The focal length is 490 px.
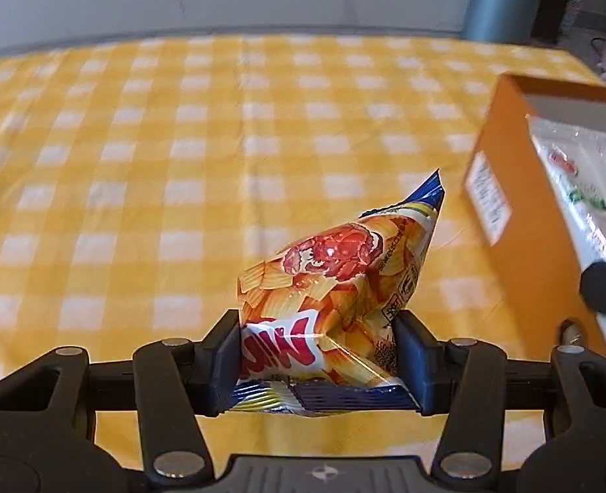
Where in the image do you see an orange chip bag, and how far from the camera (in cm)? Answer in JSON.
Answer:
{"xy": [335, 293], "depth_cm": 12.7}

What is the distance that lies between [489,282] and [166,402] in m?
0.288

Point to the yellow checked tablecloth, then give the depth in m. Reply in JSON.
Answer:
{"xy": [93, 175], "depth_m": 0.371}

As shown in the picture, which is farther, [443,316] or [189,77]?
[189,77]

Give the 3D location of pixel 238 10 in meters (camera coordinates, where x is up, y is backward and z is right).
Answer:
(0.762, -1.448, -0.218)

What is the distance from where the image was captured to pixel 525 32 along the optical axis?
4.651 feet

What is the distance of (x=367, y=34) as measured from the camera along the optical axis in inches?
61.97

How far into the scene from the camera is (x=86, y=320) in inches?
11.10

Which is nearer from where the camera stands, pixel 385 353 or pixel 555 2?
pixel 385 353

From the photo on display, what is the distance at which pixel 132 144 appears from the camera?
40.2cm

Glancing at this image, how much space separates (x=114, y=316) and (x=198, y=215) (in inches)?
3.99

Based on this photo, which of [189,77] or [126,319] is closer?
[126,319]

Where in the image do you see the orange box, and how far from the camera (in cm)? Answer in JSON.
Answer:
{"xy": [525, 254], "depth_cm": 28.6}

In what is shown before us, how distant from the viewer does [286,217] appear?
1.161 ft

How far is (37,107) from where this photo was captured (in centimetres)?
43.5

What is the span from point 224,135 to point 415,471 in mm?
388

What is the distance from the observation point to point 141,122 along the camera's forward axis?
425 millimetres

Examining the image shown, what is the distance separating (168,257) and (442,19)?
158.6cm

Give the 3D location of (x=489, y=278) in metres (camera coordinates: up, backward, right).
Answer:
(-0.024, -0.327, 0.131)

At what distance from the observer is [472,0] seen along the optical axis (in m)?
1.442
